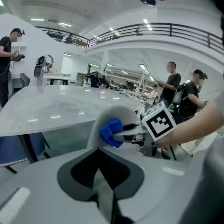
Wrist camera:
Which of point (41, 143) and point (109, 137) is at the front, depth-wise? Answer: point (109, 137)
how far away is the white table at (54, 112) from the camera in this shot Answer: about 194 millimeters
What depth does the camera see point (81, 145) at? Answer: about 864 millimeters
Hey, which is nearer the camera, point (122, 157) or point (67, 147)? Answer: point (122, 157)
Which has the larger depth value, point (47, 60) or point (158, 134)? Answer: point (47, 60)
